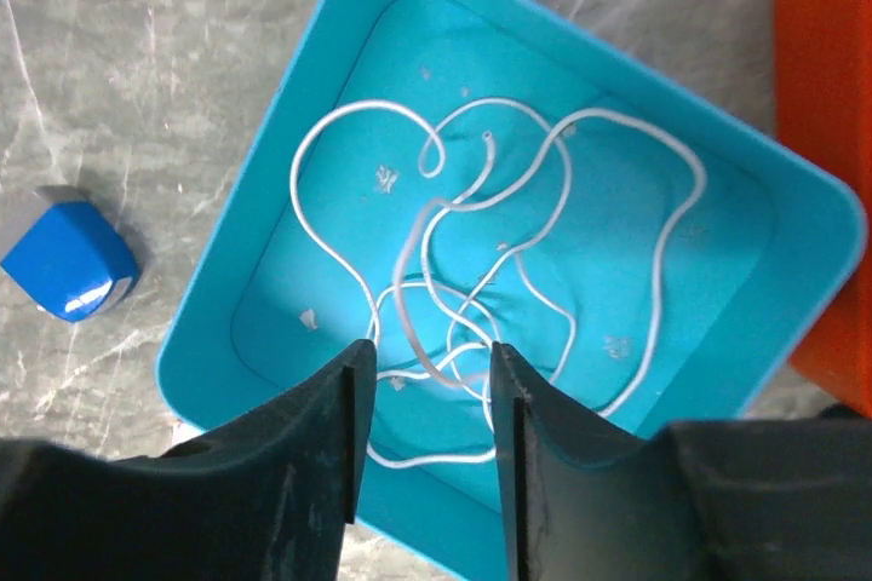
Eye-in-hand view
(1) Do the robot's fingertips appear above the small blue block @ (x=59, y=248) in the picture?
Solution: No.
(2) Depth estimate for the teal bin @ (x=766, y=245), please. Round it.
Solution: The distance between the lens and the teal bin @ (x=766, y=245) is 8 inches.
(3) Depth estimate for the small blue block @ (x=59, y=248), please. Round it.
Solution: The distance between the lens and the small blue block @ (x=59, y=248) is 9 inches.
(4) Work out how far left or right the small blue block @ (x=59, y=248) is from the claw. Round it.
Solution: The side offset from the fingertips to the small blue block @ (x=59, y=248) works out to 6 inches to the left.
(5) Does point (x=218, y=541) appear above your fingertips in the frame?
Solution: No.
